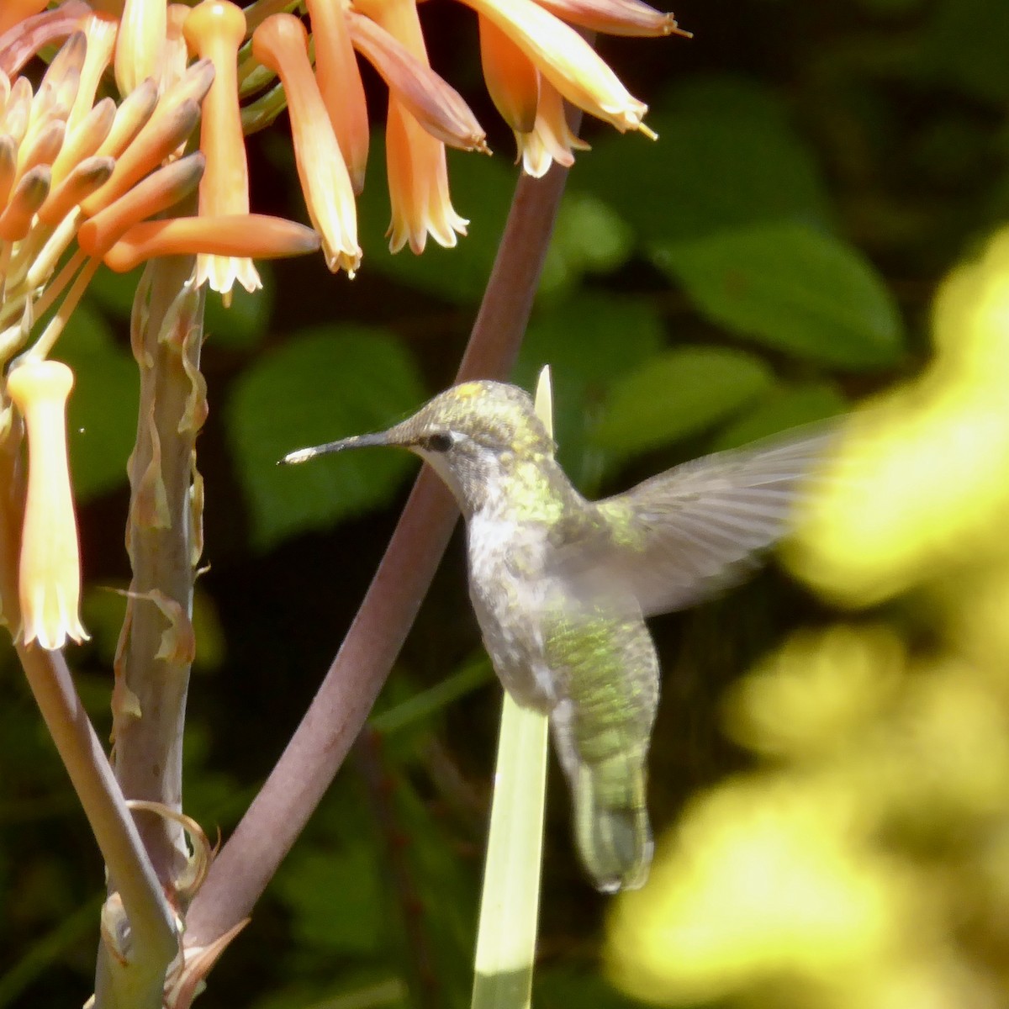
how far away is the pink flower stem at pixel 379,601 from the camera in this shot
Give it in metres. 0.307m.
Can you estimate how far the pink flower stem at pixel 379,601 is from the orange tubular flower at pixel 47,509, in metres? 0.072m.
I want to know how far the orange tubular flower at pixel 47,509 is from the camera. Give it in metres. 0.247m.
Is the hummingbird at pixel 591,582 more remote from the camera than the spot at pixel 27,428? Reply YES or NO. YES.
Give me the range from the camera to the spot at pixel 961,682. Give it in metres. 0.339m.
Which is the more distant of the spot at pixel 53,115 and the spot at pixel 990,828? The spot at pixel 990,828.
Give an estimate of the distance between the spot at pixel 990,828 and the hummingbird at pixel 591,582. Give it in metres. 0.078m.
